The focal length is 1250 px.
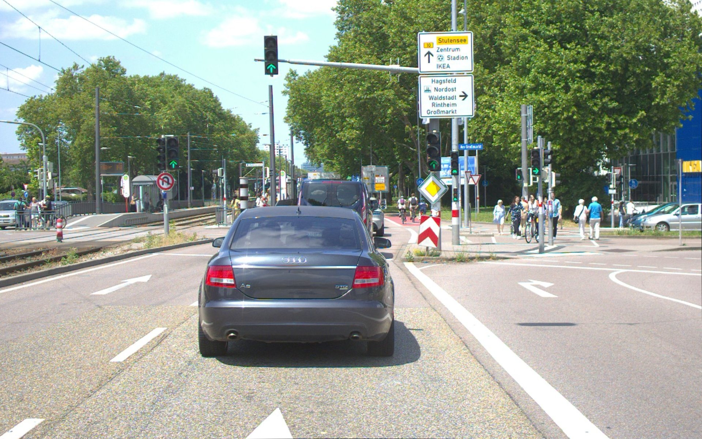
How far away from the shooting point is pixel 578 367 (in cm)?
1134

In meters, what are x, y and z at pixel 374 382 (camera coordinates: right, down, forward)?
(0.21, 1.38, 10.36)

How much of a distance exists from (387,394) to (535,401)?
123cm

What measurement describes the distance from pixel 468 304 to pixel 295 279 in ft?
24.5

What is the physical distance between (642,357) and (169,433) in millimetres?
5530

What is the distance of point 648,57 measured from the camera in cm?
7460

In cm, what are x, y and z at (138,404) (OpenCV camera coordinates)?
(-155, 139, 927)

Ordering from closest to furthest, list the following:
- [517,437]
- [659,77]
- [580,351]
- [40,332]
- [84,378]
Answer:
[517,437], [84,378], [580,351], [40,332], [659,77]

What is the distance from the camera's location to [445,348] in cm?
1271

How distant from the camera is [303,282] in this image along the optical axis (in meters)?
10.7

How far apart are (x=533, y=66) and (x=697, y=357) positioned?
6680 cm

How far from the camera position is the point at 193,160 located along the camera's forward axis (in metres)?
41.5

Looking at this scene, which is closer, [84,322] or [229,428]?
[229,428]

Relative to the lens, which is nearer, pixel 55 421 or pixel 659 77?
pixel 55 421

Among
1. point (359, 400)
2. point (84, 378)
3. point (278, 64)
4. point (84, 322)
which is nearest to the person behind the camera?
point (359, 400)

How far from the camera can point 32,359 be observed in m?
11.6

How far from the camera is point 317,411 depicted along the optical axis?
8.85m

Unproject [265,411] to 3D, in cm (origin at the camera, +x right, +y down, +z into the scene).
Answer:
(-60, 139, 896)

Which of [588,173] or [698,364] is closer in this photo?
[698,364]

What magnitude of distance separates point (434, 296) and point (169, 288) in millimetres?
4407

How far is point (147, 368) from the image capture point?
11.0m

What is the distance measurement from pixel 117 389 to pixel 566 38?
70357 millimetres

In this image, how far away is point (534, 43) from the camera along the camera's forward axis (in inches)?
3015
